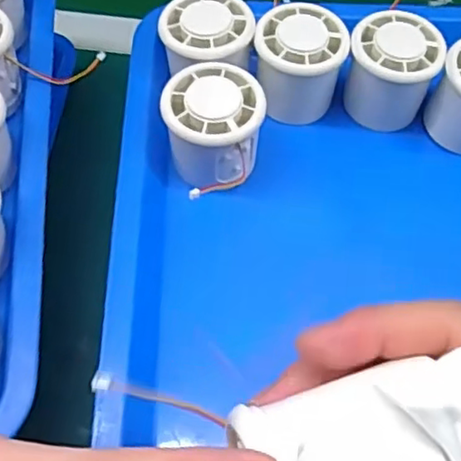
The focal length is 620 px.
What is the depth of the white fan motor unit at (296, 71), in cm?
39.4
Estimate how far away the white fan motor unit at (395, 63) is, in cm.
39.6
